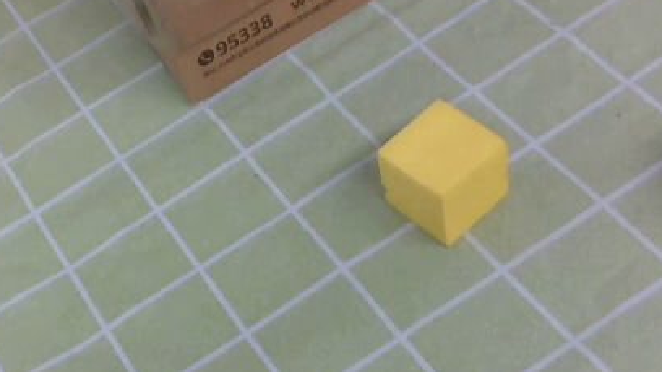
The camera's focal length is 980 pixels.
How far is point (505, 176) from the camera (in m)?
0.395
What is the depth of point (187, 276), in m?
0.428
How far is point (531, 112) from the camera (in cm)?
42.8
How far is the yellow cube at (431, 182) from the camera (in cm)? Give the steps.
Real size: about 5.0 cm
Edges: (400, 214), (487, 127)
Apparent size = sqrt((487 - 400)^2 + (214 - 127)^2) = 123 px
Distance from the camera = focal length * real size / apparent size = 980 * 5.0 / 123 = 39.8 cm
